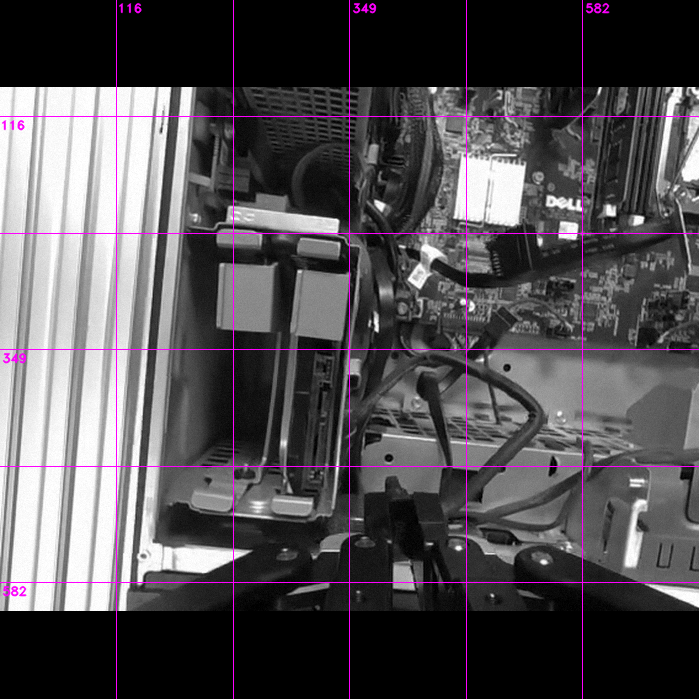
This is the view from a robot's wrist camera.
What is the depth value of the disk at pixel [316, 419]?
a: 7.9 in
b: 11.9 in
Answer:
a: 7.9 in
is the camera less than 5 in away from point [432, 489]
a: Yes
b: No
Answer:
b: No
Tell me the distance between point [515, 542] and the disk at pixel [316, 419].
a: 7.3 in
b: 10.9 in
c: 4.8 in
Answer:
c: 4.8 in
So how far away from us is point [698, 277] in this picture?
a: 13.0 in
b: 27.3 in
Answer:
a: 13.0 in
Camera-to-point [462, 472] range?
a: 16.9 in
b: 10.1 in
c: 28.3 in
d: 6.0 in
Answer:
b: 10.1 in
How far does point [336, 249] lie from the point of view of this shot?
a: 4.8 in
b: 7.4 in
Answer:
b: 7.4 in
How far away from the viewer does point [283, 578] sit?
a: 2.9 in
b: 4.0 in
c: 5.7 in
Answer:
b: 4.0 in
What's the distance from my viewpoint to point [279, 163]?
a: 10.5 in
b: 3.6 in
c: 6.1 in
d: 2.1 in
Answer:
a: 10.5 in
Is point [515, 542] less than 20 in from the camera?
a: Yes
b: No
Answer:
a: Yes
